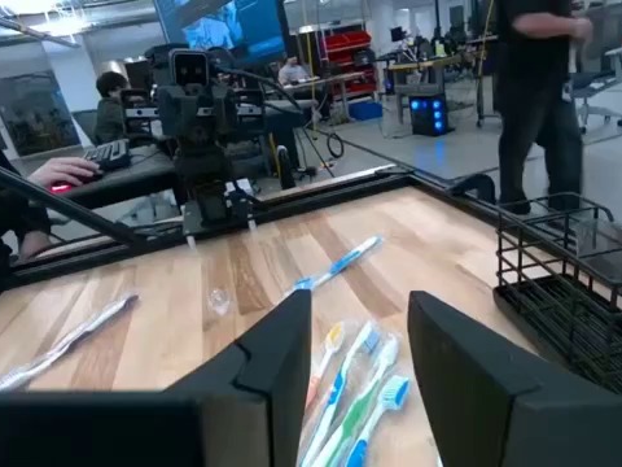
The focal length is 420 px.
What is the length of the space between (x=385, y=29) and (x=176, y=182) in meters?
4.977

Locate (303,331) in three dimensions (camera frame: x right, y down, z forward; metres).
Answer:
(-0.001, 0.020, 0.086)

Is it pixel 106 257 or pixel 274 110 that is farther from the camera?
pixel 274 110

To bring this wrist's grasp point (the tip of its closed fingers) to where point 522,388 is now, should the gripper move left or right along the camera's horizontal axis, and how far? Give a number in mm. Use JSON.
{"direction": "right", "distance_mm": 17}

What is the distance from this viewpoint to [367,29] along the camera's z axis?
207.29 inches

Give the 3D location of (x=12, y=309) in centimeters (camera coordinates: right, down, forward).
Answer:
(-42.8, 10.9, 61.0)

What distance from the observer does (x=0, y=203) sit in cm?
70.7

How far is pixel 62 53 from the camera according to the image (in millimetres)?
4864

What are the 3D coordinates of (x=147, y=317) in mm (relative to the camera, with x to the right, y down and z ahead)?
(-199, 102, 516)

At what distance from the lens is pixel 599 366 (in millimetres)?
294

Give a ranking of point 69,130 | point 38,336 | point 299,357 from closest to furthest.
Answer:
point 299,357, point 38,336, point 69,130

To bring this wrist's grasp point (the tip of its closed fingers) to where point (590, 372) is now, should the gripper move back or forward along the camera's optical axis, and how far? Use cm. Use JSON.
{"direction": "forward", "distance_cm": 18.6}

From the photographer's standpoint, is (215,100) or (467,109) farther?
(467,109)

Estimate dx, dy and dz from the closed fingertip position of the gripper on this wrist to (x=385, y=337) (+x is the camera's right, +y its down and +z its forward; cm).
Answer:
(5.8, 8.0, 28.9)

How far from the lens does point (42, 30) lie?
4748mm

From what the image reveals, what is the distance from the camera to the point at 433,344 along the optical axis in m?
0.084

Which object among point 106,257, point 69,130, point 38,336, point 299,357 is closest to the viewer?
point 299,357

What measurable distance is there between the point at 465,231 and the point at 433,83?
5.096m

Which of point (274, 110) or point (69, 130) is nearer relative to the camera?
point (274, 110)

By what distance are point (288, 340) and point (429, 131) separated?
522.6 cm

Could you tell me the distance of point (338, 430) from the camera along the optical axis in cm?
30.3

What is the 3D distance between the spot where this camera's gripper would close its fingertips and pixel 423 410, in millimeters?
239

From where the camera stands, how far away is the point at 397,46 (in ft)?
17.334

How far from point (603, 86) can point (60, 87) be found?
18.778ft

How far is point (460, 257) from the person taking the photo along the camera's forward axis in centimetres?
51.1

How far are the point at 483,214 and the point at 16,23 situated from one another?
5.806 meters

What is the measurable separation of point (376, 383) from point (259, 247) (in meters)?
0.357
